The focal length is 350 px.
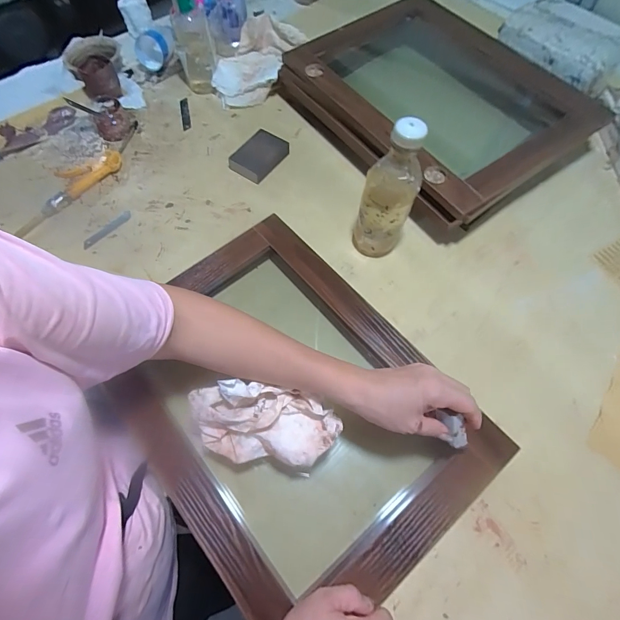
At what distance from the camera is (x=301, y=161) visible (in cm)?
71.1

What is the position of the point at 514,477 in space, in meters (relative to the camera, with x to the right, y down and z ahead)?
(0.259, 0.214, 0.449)

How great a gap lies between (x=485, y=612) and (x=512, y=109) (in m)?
1.052

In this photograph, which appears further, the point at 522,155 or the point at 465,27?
the point at 465,27

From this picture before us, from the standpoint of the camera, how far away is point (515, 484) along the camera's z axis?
1.457ft

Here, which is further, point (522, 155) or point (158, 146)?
point (158, 146)

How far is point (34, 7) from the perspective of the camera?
1.109m

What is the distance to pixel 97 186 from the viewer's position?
661mm

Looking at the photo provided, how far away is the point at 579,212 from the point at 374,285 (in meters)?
0.398

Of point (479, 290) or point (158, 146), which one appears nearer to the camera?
point (479, 290)

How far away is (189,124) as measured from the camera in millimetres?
748

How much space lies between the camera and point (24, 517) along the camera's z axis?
194mm

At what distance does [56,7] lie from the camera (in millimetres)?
1136

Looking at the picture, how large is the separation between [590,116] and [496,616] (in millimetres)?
719

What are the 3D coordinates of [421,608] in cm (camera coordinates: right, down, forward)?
(12.6, 33.7, 38.6)

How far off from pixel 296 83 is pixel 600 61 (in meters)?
0.537

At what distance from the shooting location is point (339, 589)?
0.338 meters

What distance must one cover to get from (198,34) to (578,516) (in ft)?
3.429

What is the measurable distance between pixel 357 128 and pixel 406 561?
0.652 metres

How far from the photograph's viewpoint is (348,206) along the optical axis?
643 millimetres

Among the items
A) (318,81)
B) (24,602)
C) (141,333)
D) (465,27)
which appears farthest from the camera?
(465,27)

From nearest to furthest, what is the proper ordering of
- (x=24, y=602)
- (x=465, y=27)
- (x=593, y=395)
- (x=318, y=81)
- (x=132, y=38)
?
(x=24, y=602), (x=593, y=395), (x=318, y=81), (x=465, y=27), (x=132, y=38)

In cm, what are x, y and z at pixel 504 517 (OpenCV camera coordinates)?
(23.7, 25.4, 42.8)
